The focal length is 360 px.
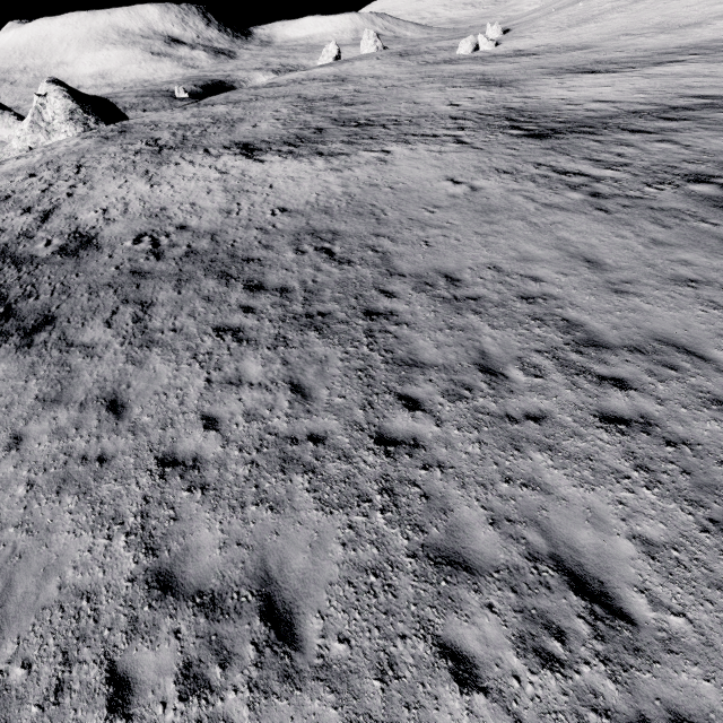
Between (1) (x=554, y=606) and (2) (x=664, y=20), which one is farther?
(2) (x=664, y=20)

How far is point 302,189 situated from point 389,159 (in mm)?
6012

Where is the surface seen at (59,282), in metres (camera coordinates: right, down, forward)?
(-10.82, -2.81, 12.95)

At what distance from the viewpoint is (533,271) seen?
10.5m

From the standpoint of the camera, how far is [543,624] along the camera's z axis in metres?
4.47

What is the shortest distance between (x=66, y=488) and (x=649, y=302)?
13278 mm

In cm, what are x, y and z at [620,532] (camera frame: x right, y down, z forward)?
(370, 244, 516)

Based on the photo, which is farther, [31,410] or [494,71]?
[494,71]

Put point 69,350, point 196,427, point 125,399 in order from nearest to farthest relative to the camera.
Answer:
1. point 196,427
2. point 125,399
3. point 69,350

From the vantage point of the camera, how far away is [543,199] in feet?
47.3

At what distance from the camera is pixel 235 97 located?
51.0 metres

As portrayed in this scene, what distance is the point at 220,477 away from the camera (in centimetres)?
645

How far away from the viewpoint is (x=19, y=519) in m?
6.21

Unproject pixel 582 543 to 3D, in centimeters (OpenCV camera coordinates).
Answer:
(311, 257, 510)

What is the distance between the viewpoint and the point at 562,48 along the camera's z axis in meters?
50.9

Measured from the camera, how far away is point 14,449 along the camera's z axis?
7.39 meters

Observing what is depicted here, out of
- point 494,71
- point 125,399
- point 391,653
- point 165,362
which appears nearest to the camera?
point 391,653

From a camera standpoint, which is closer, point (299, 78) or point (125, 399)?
point (125, 399)

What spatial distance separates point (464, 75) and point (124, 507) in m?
56.8

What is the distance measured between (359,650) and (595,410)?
5606 millimetres

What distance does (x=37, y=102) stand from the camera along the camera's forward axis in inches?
1656

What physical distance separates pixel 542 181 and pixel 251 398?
622 inches

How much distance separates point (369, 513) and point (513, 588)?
2176 mm
